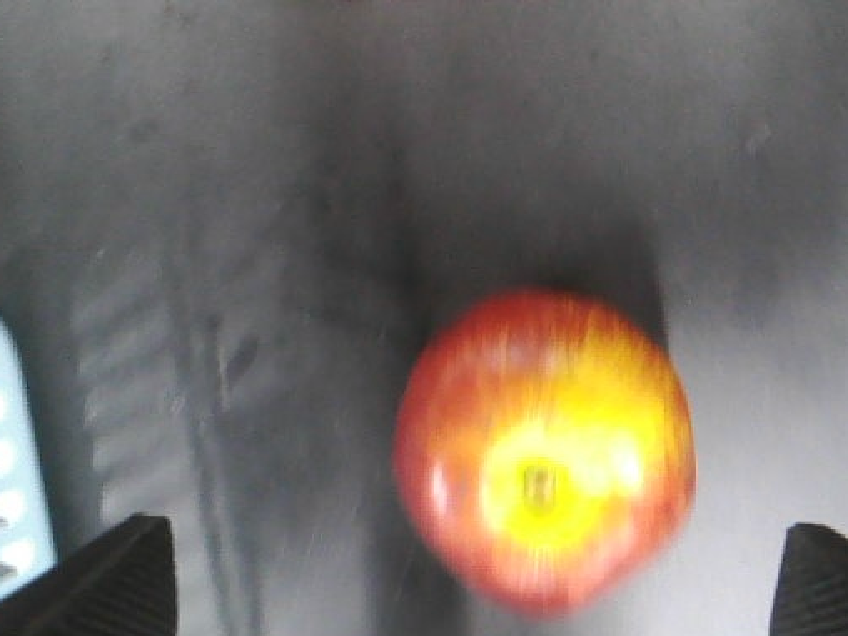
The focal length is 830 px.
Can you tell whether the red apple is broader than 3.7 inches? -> No
